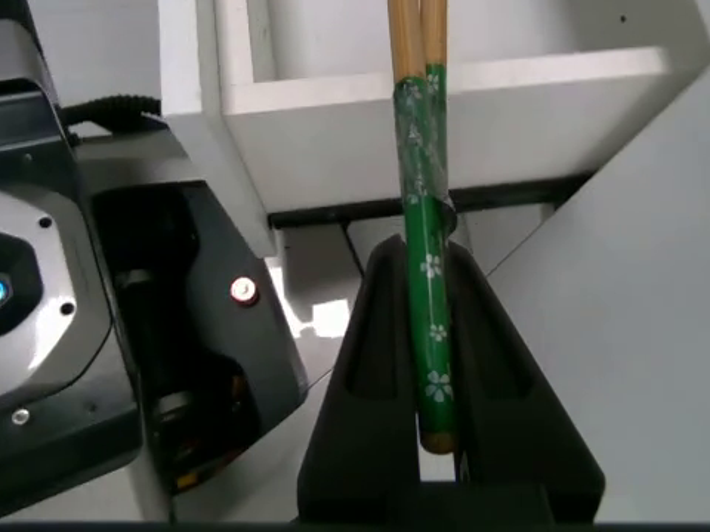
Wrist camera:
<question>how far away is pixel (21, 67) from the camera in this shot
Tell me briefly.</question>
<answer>32.3 centimetres.</answer>
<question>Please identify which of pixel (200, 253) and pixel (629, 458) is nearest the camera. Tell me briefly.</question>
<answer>Pixel (629, 458) is closer.</answer>
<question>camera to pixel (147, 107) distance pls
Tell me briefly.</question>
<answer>Roughly 55.6 centimetres.</answer>
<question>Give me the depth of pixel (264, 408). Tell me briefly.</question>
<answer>47.8 centimetres or so.</answer>
